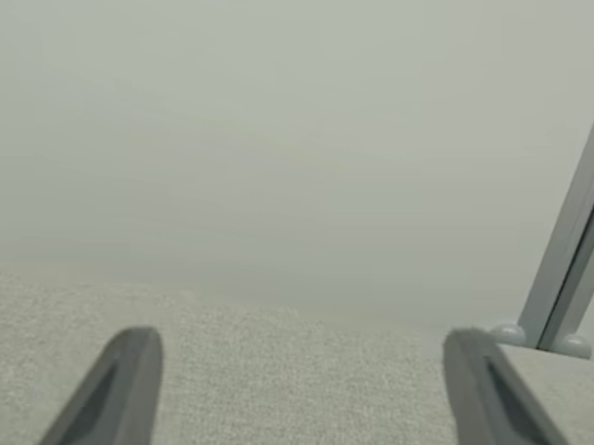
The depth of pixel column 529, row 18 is 0.646 m.
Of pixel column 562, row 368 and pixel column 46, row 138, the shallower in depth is pixel column 562, row 368.
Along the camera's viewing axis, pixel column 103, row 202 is 0.732 m out.
